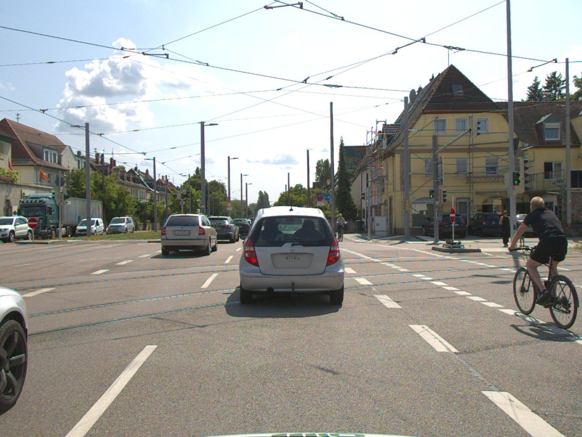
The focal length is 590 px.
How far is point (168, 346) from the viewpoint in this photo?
6710 mm

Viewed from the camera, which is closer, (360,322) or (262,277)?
(360,322)

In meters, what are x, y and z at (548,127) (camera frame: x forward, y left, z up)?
(45.04, -19.72, 6.61)

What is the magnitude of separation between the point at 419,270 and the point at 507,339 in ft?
28.0

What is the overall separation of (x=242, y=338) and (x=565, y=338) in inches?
161

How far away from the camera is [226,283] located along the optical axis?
12844 mm

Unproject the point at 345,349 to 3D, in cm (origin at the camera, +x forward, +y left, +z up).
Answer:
(661, -61, -140)

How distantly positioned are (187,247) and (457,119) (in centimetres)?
3057

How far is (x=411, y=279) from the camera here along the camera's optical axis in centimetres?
1351

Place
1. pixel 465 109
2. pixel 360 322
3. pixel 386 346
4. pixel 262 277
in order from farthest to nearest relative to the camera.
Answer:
1. pixel 465 109
2. pixel 262 277
3. pixel 360 322
4. pixel 386 346

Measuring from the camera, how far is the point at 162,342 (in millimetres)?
6922

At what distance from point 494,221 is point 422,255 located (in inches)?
736

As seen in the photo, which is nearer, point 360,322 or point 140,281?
point 360,322

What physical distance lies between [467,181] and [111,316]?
39811 mm

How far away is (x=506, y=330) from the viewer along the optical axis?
25.7 feet

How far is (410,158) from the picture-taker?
44.7 meters

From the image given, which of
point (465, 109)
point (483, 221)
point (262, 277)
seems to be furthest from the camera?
point (465, 109)

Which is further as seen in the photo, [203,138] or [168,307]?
[203,138]

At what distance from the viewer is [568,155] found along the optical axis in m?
39.1

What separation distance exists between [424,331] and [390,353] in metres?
1.32

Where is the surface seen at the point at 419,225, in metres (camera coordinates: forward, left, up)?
(46.96, -10.30, -0.55)

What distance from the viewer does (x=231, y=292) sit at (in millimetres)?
11227

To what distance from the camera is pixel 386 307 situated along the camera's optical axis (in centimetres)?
963
